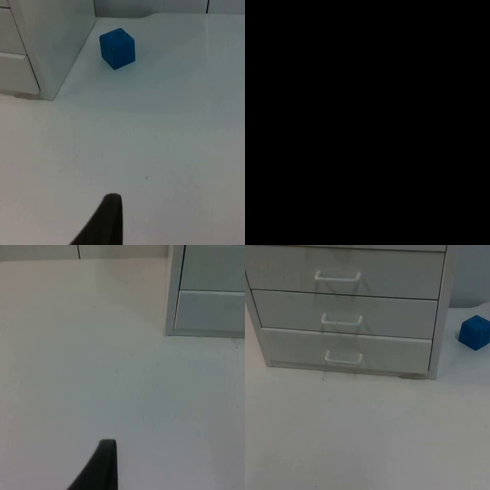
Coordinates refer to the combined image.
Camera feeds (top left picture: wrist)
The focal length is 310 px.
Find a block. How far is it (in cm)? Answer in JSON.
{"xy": [118, 48], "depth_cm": 57.4}
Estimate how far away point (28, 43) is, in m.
0.463
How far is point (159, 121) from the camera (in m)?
0.509
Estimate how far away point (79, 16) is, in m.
0.625
